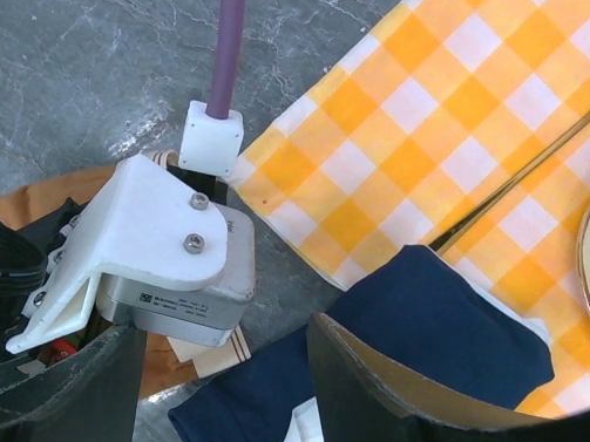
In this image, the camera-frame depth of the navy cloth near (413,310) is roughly 25.1 centimetres.
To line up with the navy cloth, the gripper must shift right.
